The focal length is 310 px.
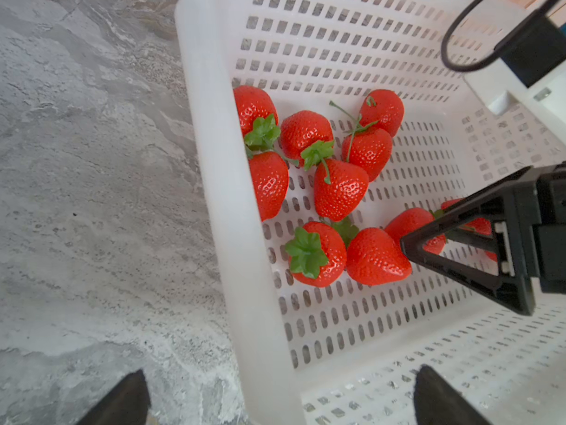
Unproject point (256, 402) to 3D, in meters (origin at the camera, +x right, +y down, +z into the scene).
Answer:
(-0.008, 0.053, 0.094)

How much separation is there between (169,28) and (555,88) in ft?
0.815

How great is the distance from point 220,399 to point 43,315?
10.3 centimetres

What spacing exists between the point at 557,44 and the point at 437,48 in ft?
0.357

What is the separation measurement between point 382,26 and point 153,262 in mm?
207

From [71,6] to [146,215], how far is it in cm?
14.6

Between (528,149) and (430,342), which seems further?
(528,149)

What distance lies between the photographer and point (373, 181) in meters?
0.268

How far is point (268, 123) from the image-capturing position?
0.209m

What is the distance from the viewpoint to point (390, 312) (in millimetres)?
249

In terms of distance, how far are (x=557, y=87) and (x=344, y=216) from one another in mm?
134

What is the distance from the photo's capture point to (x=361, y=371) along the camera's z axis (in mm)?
214

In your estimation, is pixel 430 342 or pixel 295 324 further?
pixel 430 342

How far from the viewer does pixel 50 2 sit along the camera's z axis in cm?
20.1

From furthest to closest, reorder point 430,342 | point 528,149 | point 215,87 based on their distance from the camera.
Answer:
point 528,149 > point 430,342 > point 215,87

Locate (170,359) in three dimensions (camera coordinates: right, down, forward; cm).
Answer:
(-6.3, 7.7, 17.6)

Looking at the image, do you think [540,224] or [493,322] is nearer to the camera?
[540,224]

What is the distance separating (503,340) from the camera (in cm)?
22.9

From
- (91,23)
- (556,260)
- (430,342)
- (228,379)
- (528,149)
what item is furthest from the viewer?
(528,149)

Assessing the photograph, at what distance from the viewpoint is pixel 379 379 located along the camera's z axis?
202 millimetres

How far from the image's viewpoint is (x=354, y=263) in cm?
22.2

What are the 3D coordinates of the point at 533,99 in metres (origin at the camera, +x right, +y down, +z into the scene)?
(0.128, -0.054, 0.160)

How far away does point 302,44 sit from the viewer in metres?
0.206
